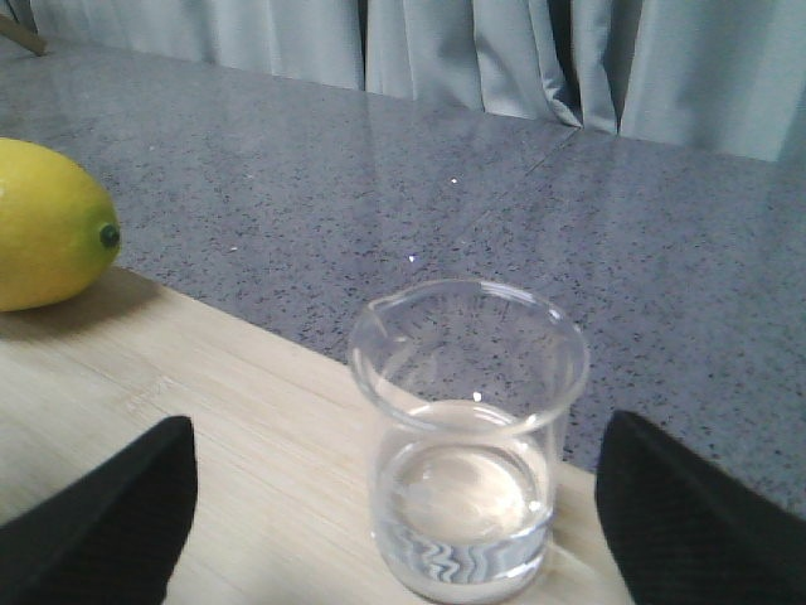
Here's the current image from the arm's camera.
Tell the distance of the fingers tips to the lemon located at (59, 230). 161 millimetres from the fingertips.
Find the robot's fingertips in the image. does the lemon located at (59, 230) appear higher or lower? In the image, the lemon located at (59, 230) appears higher than the robot's fingertips.
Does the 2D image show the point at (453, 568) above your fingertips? No.
